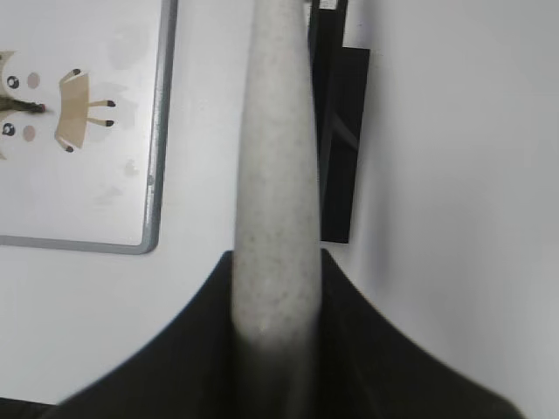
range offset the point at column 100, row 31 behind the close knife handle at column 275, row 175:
26.0 centimetres.
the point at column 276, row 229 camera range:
9.0 centimetres.
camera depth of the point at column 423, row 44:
34.7 centimetres.
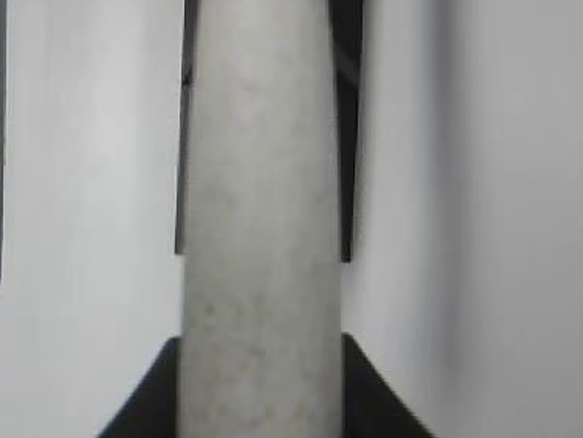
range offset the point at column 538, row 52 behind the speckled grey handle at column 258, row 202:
25.5 centimetres.
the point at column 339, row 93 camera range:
34.1 centimetres.
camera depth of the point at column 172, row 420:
9.4 centimetres.
